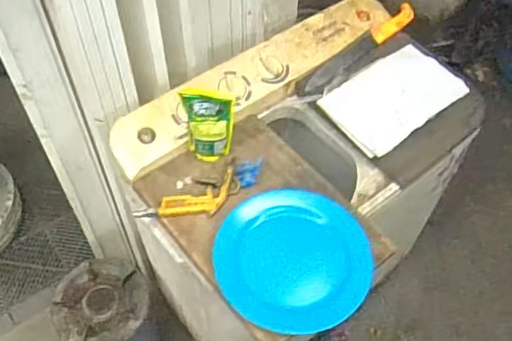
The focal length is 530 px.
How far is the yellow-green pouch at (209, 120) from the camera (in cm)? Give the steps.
Endpoints: (205, 89), (205, 161)
Physical size ≈ 12.7 cm
Size in the image = 161 - 89 = 72 px
Depth = focal length * physical size / size in the image = 530 * 12.7 / 72 = 93.5 cm
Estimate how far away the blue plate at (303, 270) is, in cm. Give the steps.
Endpoints: (212, 262), (373, 262)
Physical size ≈ 26.0 cm
Size in the image = 373 - 212 = 161 px
Depth = focal length * physical size / size in the image = 530 * 26.0 / 161 = 85.6 cm
